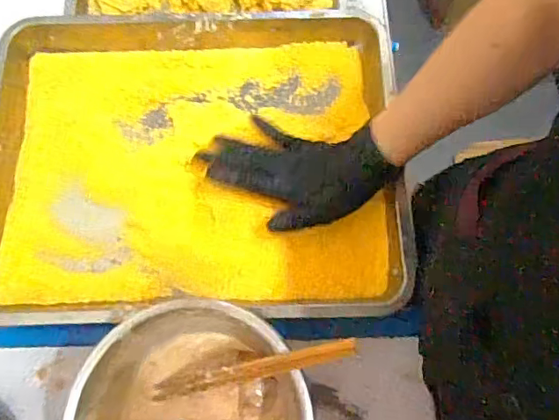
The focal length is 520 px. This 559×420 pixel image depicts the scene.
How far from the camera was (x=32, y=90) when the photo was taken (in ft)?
1.989

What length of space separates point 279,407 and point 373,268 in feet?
0.518

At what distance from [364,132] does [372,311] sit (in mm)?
176

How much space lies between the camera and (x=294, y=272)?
529 millimetres

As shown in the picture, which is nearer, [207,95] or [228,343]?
[228,343]

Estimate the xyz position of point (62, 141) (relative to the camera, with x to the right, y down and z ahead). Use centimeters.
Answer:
(-25.0, -8.1, 59.4)

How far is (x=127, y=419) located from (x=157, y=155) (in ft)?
0.890

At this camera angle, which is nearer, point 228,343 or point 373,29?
point 228,343

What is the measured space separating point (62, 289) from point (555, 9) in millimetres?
517

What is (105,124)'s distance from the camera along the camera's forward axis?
602 mm

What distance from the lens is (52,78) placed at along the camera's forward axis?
60.8 centimetres

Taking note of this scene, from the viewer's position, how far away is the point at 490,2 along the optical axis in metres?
0.400

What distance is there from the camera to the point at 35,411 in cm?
53.9

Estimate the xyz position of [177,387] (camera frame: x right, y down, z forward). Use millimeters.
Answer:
(-95, 162, 503)

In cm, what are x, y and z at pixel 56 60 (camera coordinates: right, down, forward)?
(-26.9, -18.2, 61.2)

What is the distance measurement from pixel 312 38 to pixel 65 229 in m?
0.361

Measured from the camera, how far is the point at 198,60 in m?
0.617

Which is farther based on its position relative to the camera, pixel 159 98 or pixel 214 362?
pixel 159 98

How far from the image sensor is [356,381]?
1.767ft

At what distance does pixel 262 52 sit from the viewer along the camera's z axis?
2.048 ft

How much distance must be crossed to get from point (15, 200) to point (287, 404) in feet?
1.186
